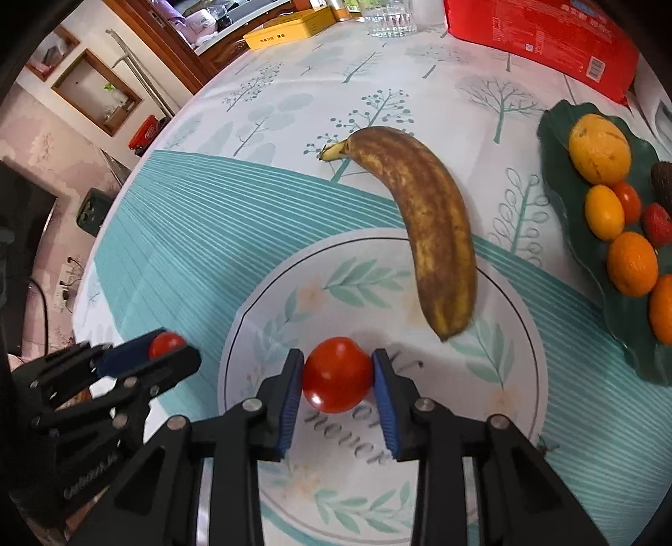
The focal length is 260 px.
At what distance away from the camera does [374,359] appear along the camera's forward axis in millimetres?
116

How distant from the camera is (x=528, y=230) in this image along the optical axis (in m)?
0.124

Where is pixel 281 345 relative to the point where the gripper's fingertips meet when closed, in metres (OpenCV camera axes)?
(-0.035, -0.002, 0.022)

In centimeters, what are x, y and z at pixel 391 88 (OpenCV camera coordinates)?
(5.2, -19.4, 18.9)

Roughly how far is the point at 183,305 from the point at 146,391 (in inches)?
4.31

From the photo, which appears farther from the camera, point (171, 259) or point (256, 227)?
point (171, 259)

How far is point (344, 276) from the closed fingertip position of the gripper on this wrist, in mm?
49

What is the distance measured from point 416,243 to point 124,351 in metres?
0.176

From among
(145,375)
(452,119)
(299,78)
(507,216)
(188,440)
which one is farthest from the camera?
(299,78)

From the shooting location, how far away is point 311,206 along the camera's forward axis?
0.566 feet

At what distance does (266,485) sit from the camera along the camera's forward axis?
12.8 cm

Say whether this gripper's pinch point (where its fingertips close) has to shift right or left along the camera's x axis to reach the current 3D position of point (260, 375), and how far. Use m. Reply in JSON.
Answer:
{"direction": "left", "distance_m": 0.050}

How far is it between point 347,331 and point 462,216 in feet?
0.282

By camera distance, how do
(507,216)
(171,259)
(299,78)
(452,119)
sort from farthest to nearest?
(299,78) → (171,259) → (452,119) → (507,216)

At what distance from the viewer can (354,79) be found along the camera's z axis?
20.9cm

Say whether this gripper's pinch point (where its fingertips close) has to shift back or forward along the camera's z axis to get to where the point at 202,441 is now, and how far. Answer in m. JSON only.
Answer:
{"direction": "back", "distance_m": 0.066}

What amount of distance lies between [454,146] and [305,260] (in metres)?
0.138

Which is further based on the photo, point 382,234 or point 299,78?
point 299,78

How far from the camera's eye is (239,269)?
0.583 ft

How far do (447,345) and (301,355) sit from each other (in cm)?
7.5

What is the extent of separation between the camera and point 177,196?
0.785ft

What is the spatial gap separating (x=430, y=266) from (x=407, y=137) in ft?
0.266

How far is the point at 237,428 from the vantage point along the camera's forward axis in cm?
6.6

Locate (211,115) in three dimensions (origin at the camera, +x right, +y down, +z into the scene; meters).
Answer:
(-0.188, -0.258, 0.283)

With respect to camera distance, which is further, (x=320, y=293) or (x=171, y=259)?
(x=171, y=259)

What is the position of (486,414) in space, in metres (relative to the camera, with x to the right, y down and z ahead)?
(0.079, 0.066, 0.107)

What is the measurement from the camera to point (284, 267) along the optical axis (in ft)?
0.542
